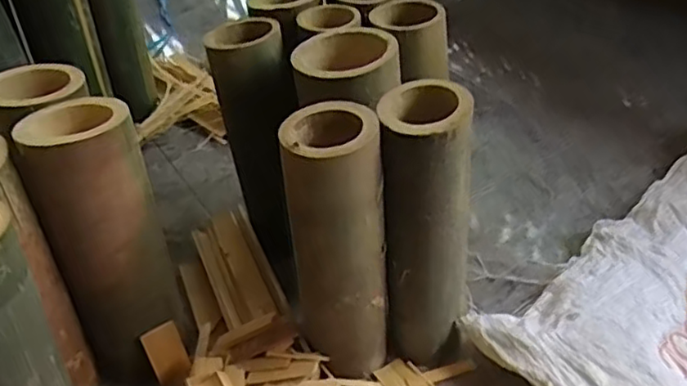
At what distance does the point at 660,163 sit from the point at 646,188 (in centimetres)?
8.7

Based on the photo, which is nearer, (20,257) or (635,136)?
(20,257)

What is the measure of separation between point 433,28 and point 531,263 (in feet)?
0.982

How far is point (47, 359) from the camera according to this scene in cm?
51.5

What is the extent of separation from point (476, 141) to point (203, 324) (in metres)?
0.461

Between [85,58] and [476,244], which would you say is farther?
[85,58]

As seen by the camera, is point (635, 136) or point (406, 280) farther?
point (635, 136)

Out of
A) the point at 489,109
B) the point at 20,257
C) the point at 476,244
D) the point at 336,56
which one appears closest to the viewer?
the point at 20,257

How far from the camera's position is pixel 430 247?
57.8cm

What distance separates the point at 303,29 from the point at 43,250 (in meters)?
0.331

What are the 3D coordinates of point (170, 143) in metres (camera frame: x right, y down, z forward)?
(-0.273, -0.078, 1.030)

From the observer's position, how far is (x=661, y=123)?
1003mm

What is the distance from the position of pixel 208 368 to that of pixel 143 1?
43.84 inches

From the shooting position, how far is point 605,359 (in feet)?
2.055

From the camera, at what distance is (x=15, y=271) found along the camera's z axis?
460 millimetres

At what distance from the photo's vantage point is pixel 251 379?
2.018 feet

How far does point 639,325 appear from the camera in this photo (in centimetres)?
66.4

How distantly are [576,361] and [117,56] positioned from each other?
742mm

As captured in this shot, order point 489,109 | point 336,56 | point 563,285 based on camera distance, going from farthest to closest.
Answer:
point 489,109
point 563,285
point 336,56

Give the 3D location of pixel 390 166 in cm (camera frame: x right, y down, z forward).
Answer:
(3.8, -2.2, 53.3)

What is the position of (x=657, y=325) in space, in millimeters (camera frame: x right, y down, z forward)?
(323, 136, 670)

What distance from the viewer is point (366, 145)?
49.6 cm

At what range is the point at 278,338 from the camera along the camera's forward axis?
0.650 meters
